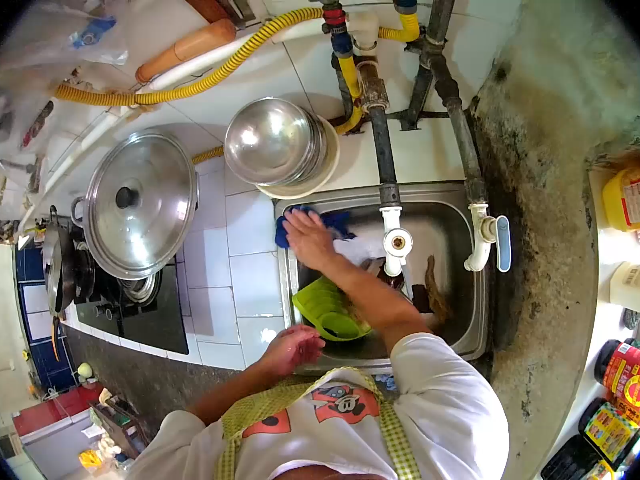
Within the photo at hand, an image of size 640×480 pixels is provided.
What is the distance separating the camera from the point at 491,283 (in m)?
0.46

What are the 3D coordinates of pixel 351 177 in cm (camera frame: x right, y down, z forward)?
(7.0, -14.0, 53.8)

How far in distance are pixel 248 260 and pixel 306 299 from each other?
6.61 inches

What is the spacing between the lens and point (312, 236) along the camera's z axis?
1.675ft

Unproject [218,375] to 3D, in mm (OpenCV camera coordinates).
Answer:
(-173, 228, 345)

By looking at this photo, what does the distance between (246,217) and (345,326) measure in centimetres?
35.6

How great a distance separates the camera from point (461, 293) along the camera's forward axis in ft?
1.85

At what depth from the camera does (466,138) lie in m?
0.25

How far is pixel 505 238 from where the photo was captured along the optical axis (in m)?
0.20

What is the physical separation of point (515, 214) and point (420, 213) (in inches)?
11.27

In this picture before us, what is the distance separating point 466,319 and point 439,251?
20.3 cm

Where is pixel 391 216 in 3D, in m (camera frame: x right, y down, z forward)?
(0.088, -0.029, 0.295)

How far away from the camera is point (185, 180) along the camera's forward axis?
40.3cm

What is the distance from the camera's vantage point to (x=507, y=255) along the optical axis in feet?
0.64

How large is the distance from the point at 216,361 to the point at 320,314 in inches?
13.44

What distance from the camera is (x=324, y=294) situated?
1.914 ft

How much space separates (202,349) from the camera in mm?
594

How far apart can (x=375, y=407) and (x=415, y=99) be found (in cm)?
53.6
